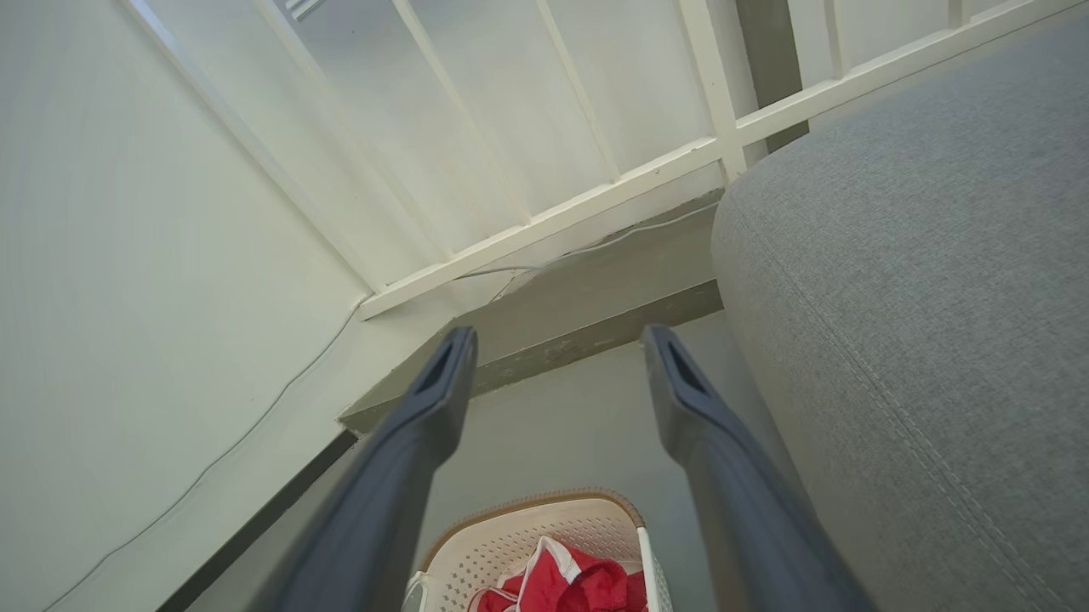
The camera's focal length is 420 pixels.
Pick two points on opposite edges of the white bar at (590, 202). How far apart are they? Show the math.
Real span ≈ 82.6 cm
Endpoints: (360, 307), (718, 145)
Span in pixels = √((718 - 360)² + (307 - 145)²) = 393 px
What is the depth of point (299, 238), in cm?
88.6
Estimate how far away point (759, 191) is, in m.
0.409
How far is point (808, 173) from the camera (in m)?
0.373
